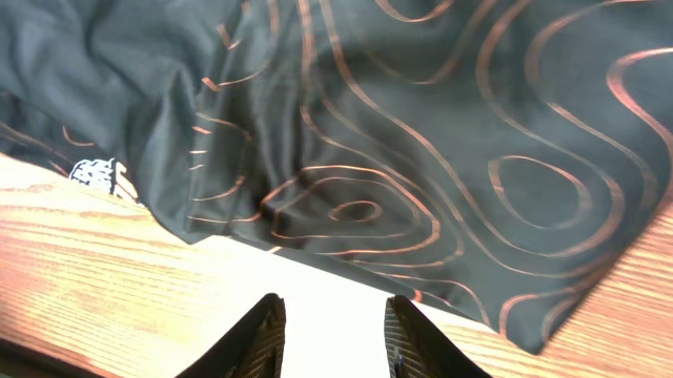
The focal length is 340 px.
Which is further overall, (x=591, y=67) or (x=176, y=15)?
(x=176, y=15)

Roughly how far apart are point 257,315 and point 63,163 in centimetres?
22.1

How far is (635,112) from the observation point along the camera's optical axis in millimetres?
139

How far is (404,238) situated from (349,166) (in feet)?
0.188

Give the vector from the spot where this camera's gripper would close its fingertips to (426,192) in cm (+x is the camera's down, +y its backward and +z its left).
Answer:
(-3.2, -7.4, -4.6)

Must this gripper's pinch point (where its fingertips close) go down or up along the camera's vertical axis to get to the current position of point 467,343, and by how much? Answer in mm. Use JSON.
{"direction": "down", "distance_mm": 65}

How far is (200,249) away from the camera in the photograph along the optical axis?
0.760ft

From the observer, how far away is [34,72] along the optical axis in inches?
7.61

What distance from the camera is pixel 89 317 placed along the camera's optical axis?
0.292 metres

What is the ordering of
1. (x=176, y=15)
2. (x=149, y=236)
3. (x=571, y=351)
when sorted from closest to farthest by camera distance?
(x=176, y=15)
(x=571, y=351)
(x=149, y=236)

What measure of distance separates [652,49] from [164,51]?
0.691ft

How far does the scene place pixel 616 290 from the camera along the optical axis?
0.589ft

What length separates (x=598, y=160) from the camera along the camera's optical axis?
0.145 metres

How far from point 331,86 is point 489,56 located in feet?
0.224

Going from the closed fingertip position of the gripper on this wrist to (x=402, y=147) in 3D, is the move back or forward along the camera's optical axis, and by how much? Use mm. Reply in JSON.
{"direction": "forward", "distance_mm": 64}

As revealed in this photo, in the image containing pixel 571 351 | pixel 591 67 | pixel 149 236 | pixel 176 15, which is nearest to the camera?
pixel 591 67

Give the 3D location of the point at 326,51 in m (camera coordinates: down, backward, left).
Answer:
(-0.060, -0.151, 0.003)

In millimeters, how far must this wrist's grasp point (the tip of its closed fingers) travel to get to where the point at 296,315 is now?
155

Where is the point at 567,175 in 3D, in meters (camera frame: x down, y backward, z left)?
(-0.005, -0.149, -0.103)

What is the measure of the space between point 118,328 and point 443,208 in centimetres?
28.8

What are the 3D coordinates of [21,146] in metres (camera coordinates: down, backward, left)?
(-0.027, -0.222, 0.205)

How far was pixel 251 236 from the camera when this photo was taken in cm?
18.8

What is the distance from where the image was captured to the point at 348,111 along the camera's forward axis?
156 millimetres

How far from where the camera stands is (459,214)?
17.3 centimetres

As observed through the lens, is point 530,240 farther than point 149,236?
No

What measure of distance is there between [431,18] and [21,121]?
0.831 feet

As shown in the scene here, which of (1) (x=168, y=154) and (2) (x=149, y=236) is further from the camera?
(2) (x=149, y=236)
